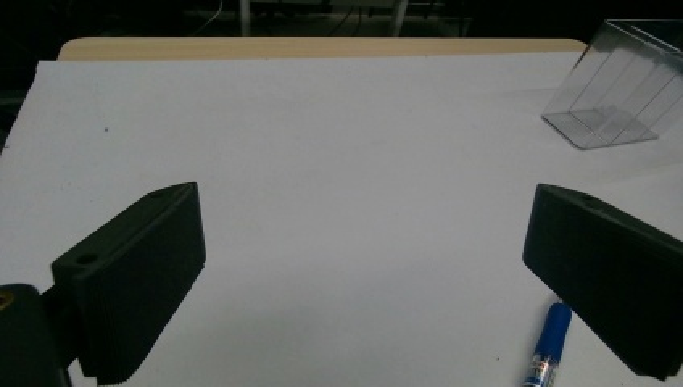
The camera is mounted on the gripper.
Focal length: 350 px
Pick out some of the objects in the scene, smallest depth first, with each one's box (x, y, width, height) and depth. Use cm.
1. blue marker: [522, 302, 50, 85]; 18.5 cm
2. clear plastic box: [543, 19, 140, 129]; 30.3 cm

